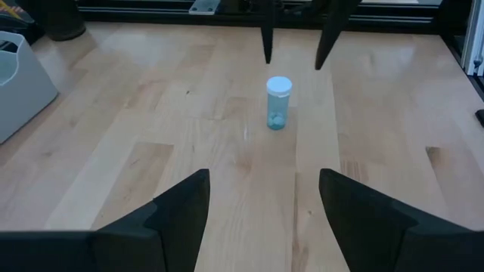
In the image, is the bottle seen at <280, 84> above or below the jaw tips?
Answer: above
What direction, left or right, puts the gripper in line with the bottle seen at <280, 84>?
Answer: right
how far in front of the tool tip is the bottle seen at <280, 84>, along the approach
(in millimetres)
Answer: ~160mm
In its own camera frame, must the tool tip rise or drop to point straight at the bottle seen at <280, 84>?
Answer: up
